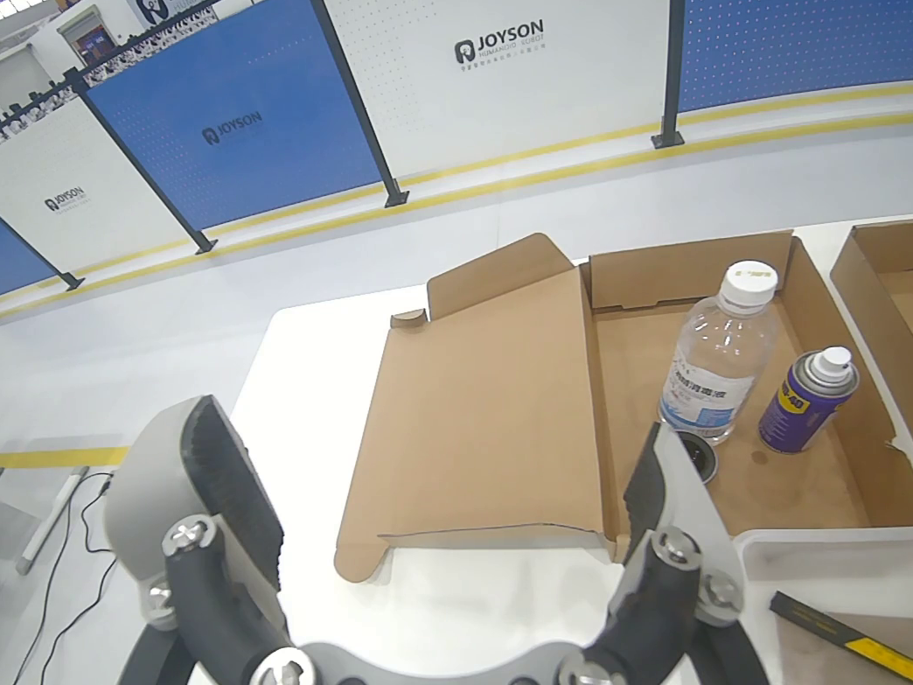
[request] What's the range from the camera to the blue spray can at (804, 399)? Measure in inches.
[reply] ~11.9 inches
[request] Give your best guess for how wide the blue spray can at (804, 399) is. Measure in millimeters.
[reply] ~44 millimeters
